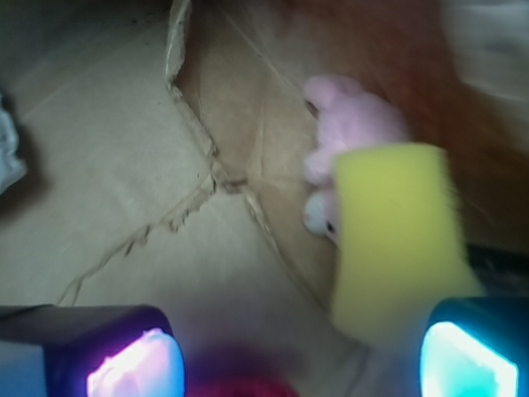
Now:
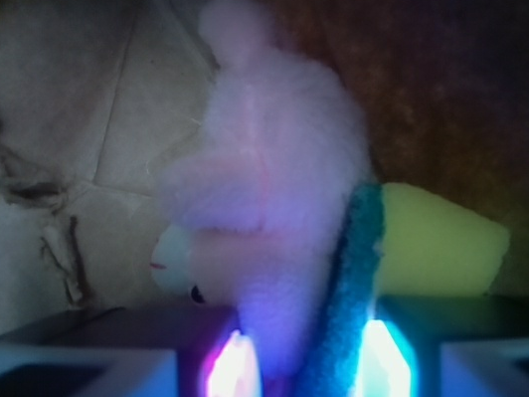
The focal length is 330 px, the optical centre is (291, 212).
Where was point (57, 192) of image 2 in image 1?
[247, 183]
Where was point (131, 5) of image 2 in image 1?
[263, 77]
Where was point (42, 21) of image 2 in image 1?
[223, 94]
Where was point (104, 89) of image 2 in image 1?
[259, 126]
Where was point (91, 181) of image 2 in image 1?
[260, 176]
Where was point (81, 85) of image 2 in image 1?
[248, 126]
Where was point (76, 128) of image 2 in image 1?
[250, 149]
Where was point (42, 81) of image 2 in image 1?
[230, 126]
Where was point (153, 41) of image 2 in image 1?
[278, 95]
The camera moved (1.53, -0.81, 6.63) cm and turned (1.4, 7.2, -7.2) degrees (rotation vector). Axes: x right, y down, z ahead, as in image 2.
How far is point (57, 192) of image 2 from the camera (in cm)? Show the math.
Same point in image 1: (247, 183)
Lens distortion: too large to triangulate
Depth: about 6.6 cm
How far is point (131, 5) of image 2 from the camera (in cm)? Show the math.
Same point in image 1: (263, 77)
Lens distortion: too large to triangulate
Depth: about 7.4 cm
